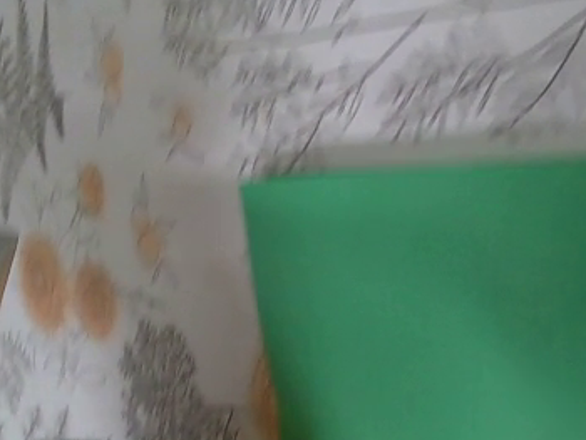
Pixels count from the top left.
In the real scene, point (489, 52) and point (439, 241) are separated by 38 mm, point to point.
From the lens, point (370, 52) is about 147 mm away.
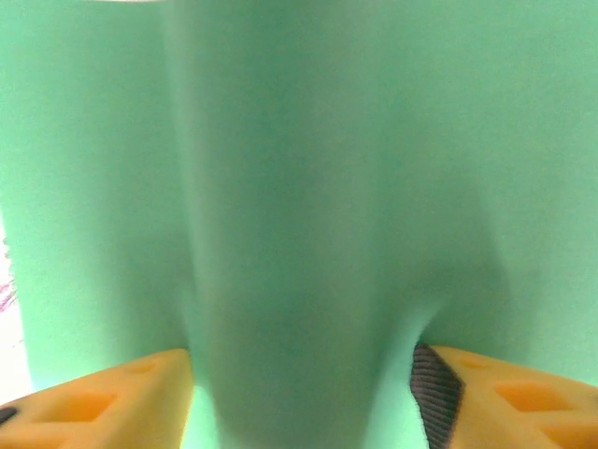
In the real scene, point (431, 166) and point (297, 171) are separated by 28 mm, point to point.
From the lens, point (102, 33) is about 69 mm away.
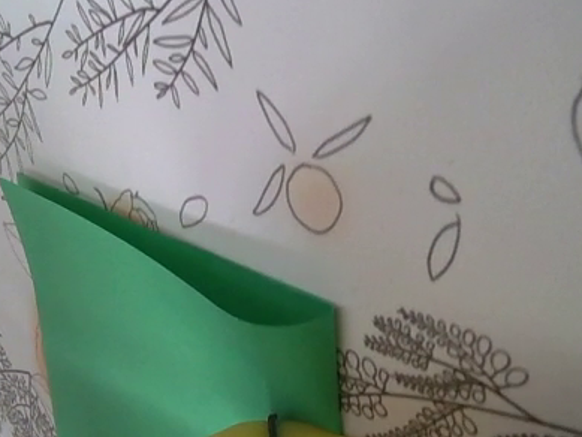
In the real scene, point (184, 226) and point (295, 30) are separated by 39 mm, point to point.
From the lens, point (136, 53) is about 94 mm away.
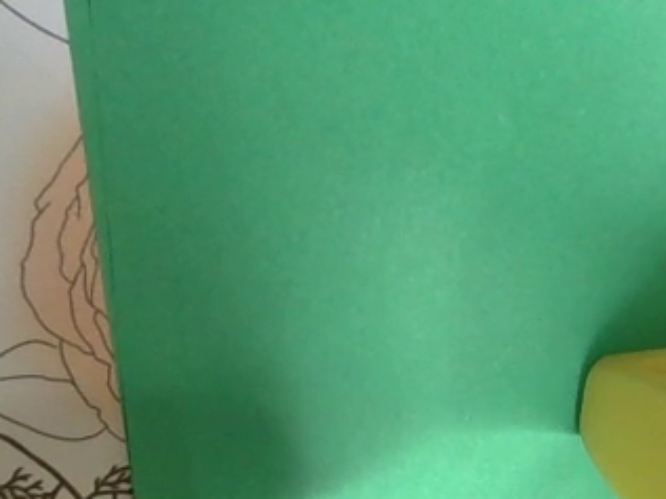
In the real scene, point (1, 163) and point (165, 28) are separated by 22 mm, point to point.
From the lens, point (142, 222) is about 90 mm away.
